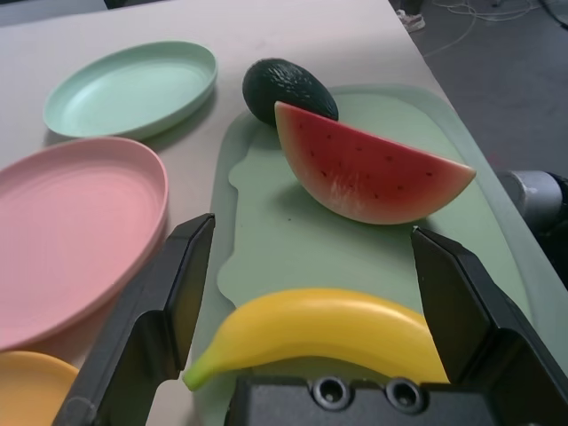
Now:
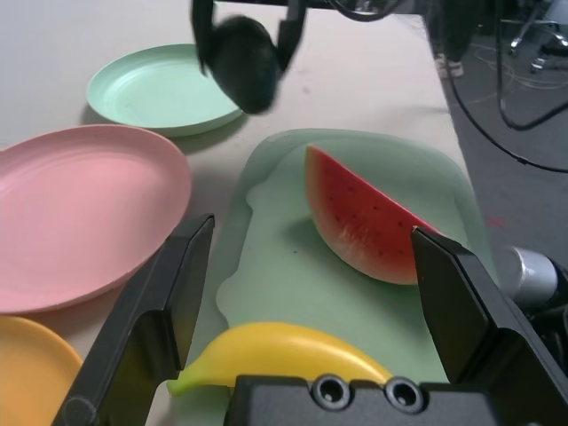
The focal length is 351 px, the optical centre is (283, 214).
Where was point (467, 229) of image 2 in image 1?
[461, 155]
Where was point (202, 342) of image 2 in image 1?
[213, 331]
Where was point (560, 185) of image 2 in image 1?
[547, 109]
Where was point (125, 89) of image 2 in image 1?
[83, 104]
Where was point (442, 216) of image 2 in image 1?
[433, 149]
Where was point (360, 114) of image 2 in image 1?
[327, 72]
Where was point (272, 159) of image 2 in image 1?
[247, 135]
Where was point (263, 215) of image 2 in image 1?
[249, 192]
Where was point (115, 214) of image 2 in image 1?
[98, 226]
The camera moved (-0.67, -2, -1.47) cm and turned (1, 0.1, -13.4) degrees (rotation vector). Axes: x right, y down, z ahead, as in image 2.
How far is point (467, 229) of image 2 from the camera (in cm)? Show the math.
Same point in image 1: (461, 155)
Lens distortion: small
Corrected for the turn = (461, 155) rotated by (-1, -0.1, 13.4) degrees = (468, 204)
Shift in y = 204 - 229 = -25 px
Pixels from centre = 204 - 214 = -10 px
Depth = (focal length * move down - pixels from centre * move ahead) / shift = (351 * (-2) - (-10) * (-1.47)) / (-25) = (-702 - 14.7) / (-25) = -716.7 / (-25) = 28.7 cm
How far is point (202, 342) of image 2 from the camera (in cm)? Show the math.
Same point in image 1: (213, 331)
Lens distortion: small
Corrected for the turn = (213, 331) rotated by (-1, -0.1, 13.4) degrees = (186, 318)
Shift in y = 318 - 342 = -24 px
Pixels from centre = 318 - 214 = 104 px
Depth = (focal length * move down - pixels from centre * move ahead) / shift = (351 * (-2) - 104 * (-1.47)) / (-24) = (-702 - (-152.88)) / (-24) = -549.12 / (-24) = 22.9 cm
